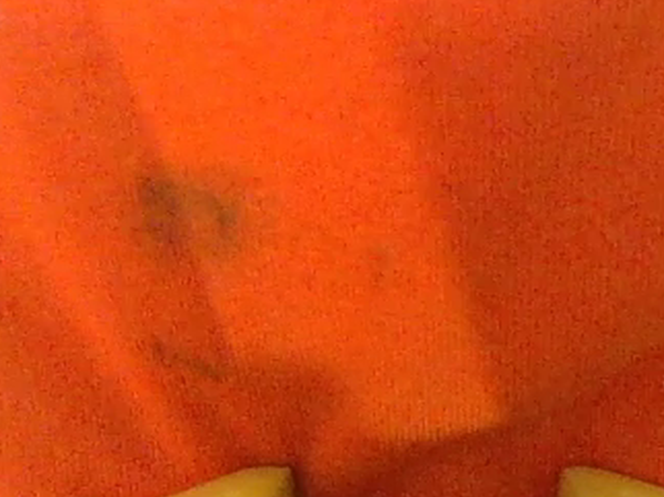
How far from the camera would you say the surface at (568, 444) is in centimeters? Leave out the unit.
8.3
Could you estimate how far the surface at (242, 50) is from the camera in centimeters? Leave out the unit.
9.3
From the viewpoint of this shot, is the surface at (145, 145) under 15 centimeters away? Answer yes or no.
yes
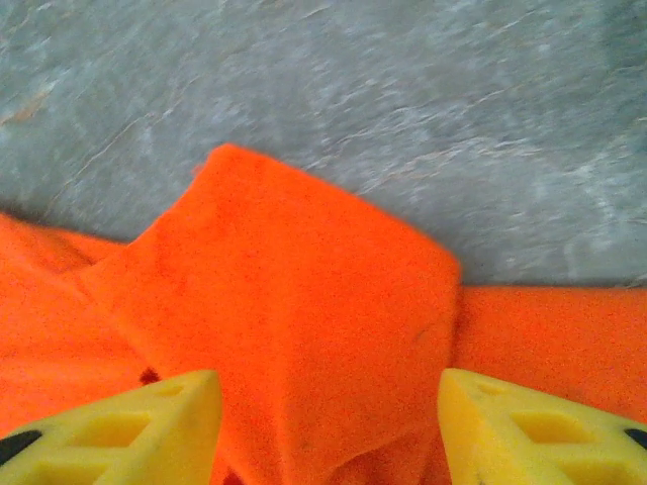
How far from the camera would you say the surface at (368, 26) is in centimeters? Leave out the unit.
14.3
Could you estimate how far the surface at (100, 121) is from the camera in centimeters? Leave out the unit.
17.9
From the viewpoint of this shot, is the surface at (293, 151) under 8 centimeters away? Answer yes or no.
no
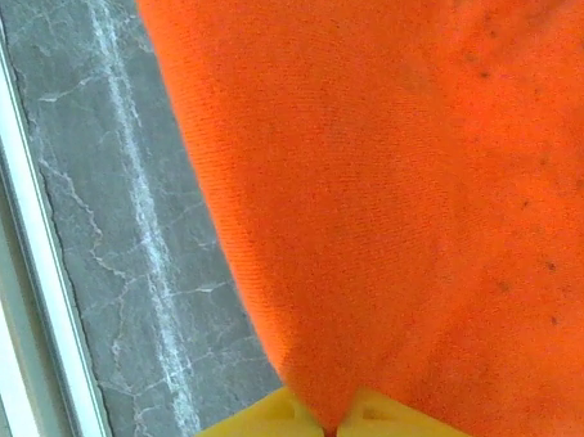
How far from the camera would you say the surface at (419, 397) is in centimeters? Leave out the unit.
14.5
Could you estimate how far the surface at (401, 57) is from the camera in centimeters? Leave out the unit.
12.9
From the viewpoint of this shot, is the surface at (102, 420) under 10 centimeters away? Answer yes or no.
no
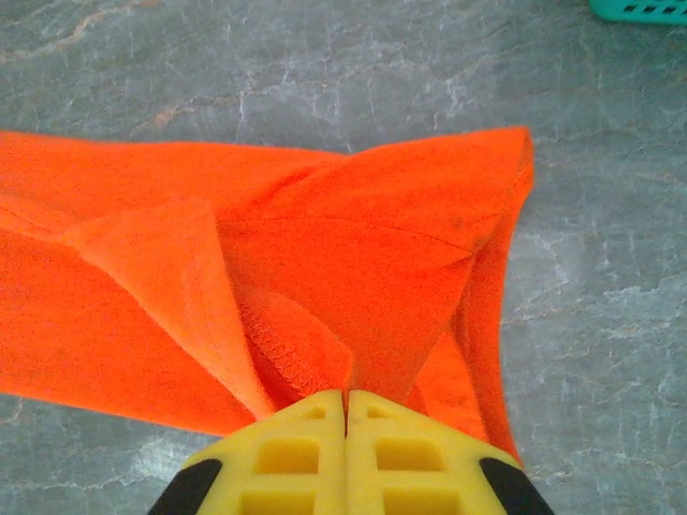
How far from the camera would you say the surface at (353, 149) is in centimeters? Leave out the unit.
28.2
Could you estimate how far the surface at (359, 239) is from the camera in centimeters? Leave out the unit.
25.6
From the viewpoint of this shot, is the surface at (414, 347) under 34 centimeters away? Answer yes or no.
yes
